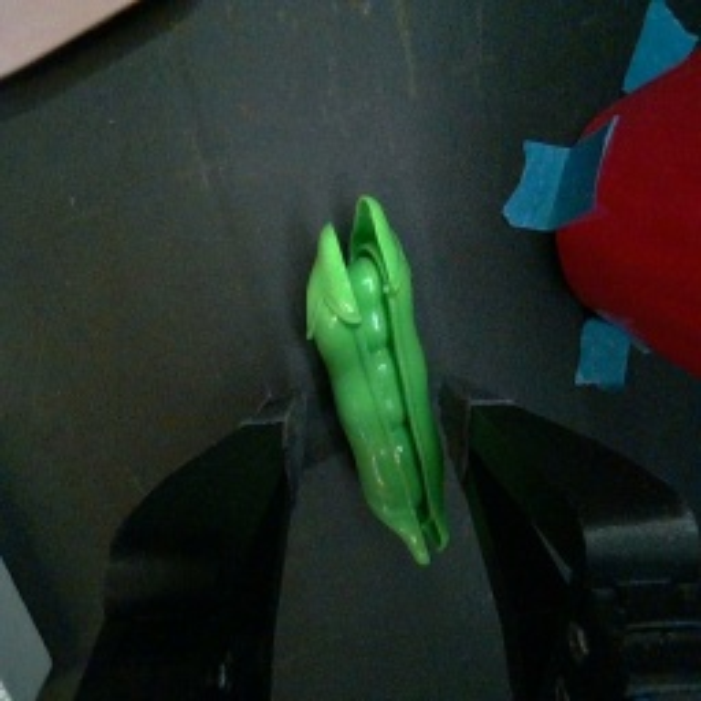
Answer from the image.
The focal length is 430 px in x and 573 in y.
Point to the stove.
No stove in this image.
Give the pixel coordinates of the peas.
x=365, y=324
